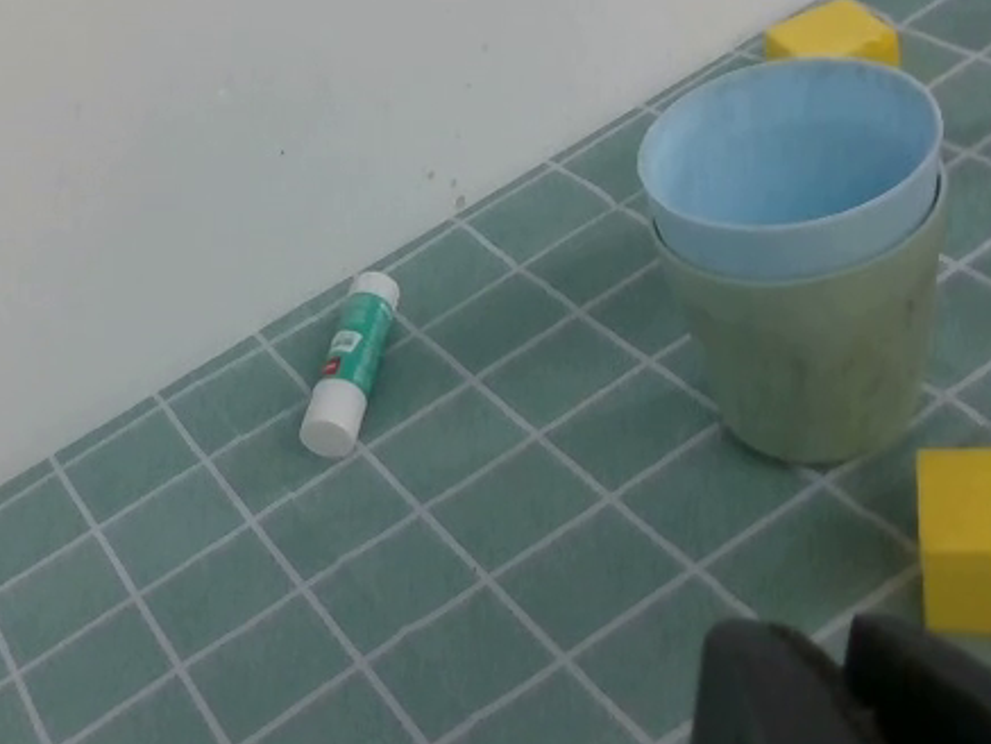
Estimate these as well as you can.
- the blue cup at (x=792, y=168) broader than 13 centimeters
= No
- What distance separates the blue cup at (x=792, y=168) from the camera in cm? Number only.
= 41.4
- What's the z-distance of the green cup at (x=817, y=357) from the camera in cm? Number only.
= 38.1
